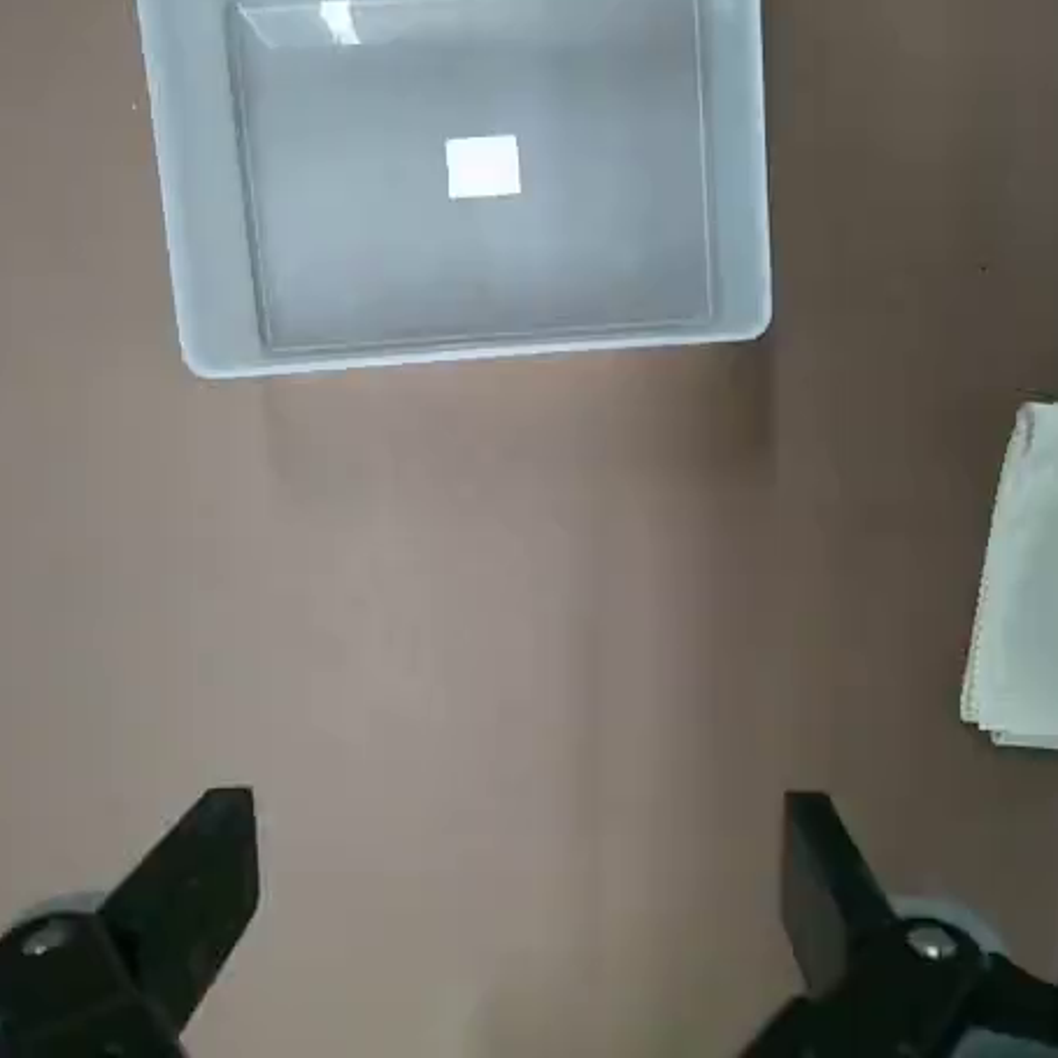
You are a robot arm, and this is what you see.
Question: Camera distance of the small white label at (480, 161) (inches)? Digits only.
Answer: 22.6

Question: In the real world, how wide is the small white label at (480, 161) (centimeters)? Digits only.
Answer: 4.4

